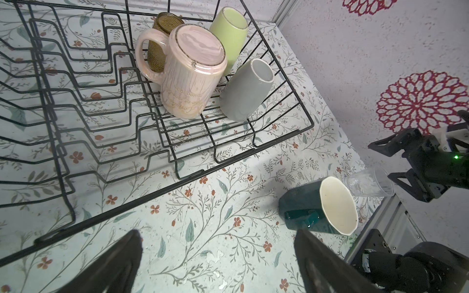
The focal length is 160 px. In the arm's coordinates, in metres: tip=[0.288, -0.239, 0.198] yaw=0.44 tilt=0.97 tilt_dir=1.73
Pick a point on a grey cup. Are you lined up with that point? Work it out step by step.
Grey cup: pixel (243, 95)
Going straight down, the gripper lands at: (171, 234)
Offset right in the picture ≈ 0.092 m
Offset up in the picture ≈ 0.216 m
Picture right, in the arm's axes = (cos(yaw), sin(yaw)) = (cos(0.44), sin(0.44)) = (0.905, 0.426)
Picture up, in the arm's axes = (-sin(yaw), cos(yaw)) = (-0.426, 0.905)
Move = offset right × picture right + offset up × picture up = 0.092 × (0.905, 0.426) + 0.216 × (-0.426, 0.905) = (-0.009, 0.235) m
New position = tip + move = (0.288, -0.239) + (-0.009, 0.235) = (0.279, -0.004) m
Distance to move = √((-0.009)² + 0.235²) = 0.235 m
Lined up (within 0.02 m)? 0.235 ≥ 0.02, so no
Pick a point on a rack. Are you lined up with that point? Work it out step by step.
Rack: pixel (82, 110)
Going straight down, the gripper lands at: (171, 234)
Offset right in the picture ≈ -0.163 m
Offset up in the picture ≈ 0.172 m
Picture right, in the arm's axes = (cos(yaw), sin(yaw)) = (cos(0.44), sin(0.44)) = (0.905, 0.426)
Picture up, in the arm's axes = (-sin(yaw), cos(yaw)) = (-0.426, 0.905)
Move = offset right × picture right + offset up × picture up = -0.163 × (0.905, 0.426) + 0.172 × (-0.426, 0.905) = (-0.221, 0.086) m
New position = tip + move = (0.288, -0.239) + (-0.221, 0.086) = (0.067, -0.153) m
Distance to move = √((-0.221)² + 0.086²) = 0.237 m
Lined up (within 0.02 m)? 0.237 ≥ 0.02, so no
